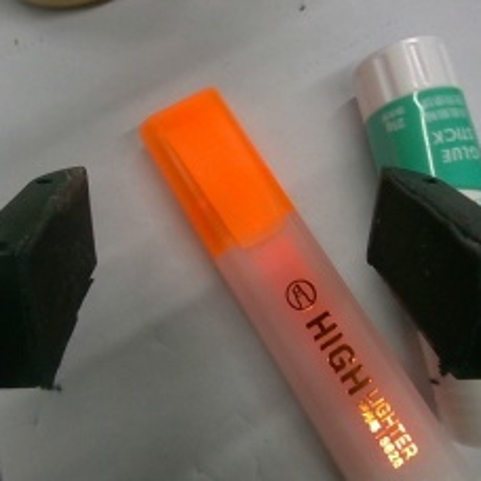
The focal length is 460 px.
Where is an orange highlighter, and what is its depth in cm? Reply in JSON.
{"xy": [387, 444], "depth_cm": 9.9}
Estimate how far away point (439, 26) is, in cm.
14.4
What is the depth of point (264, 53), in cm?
13.6
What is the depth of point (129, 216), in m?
0.12
